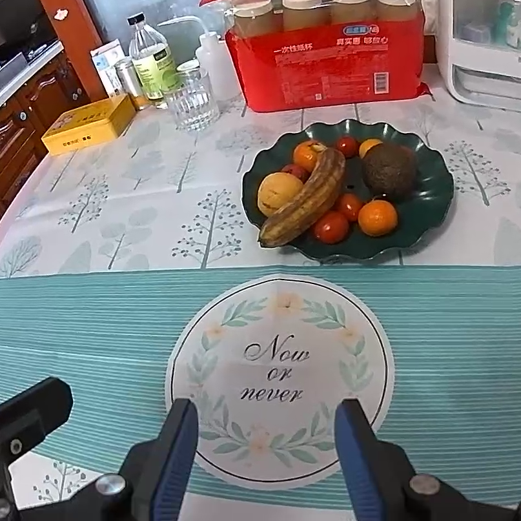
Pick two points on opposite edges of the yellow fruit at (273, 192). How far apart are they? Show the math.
Physical span: about 5.1 cm
Edge pixels: (258, 208), (292, 174)
Span in the image = sqrt((292 - 258)^2 + (208 - 174)^2) = 48 px
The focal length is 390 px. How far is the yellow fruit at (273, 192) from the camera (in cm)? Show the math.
Distance from the camera = focal length * physical span / span in the image = 390 * 5.1 / 48 = 41.4 cm
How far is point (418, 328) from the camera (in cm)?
33.4
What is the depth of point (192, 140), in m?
0.581
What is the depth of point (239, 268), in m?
0.413
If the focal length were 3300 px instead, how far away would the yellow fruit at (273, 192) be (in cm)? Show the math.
Distance from the camera = focal length * physical span / span in the image = 3300 * 5.1 / 48 = 350.6 cm
